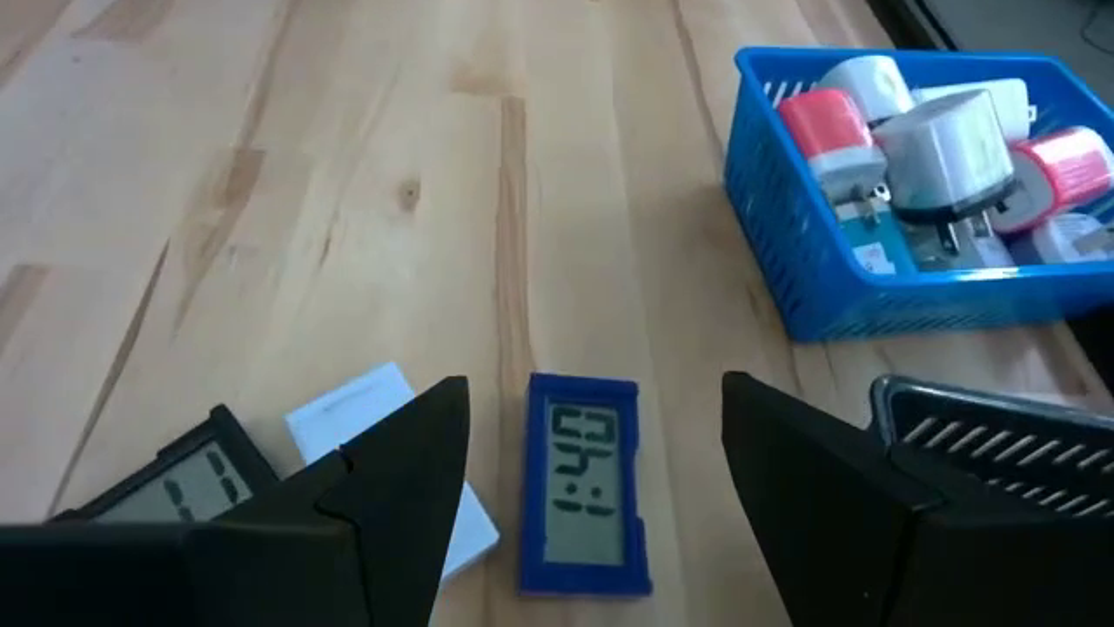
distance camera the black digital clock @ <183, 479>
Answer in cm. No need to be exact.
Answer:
15 cm
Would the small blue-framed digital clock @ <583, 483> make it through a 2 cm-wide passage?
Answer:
Nope
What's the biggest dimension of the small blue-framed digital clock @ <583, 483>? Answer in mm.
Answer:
61 mm
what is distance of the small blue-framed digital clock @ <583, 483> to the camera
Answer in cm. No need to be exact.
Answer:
16 cm
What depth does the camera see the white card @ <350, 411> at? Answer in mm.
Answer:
162 mm
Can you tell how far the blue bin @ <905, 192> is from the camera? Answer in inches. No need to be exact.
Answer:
7 in
